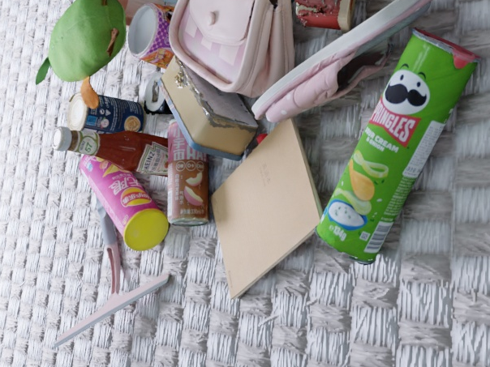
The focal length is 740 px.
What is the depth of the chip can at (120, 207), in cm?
117.3
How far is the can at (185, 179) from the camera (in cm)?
104.5
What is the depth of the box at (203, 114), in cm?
100.5
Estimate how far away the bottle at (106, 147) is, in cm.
106.0
